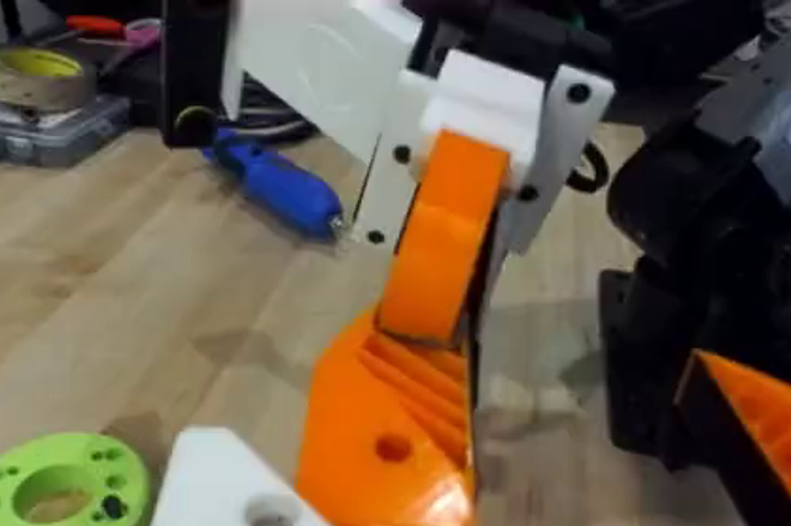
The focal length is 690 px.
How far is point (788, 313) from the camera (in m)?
0.38
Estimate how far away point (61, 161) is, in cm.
66.0
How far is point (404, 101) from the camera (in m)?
0.23
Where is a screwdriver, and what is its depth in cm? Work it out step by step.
Location: (279, 186)
Opposite edges: (261, 204), (292, 163)
Size in the image = √((292 - 261)² + (204 - 163)²) = 51 px
True size ≈ 4.4 cm
Depth = focal length × true size / size in the image = 690 × 4.4 / 51 = 59.5 cm
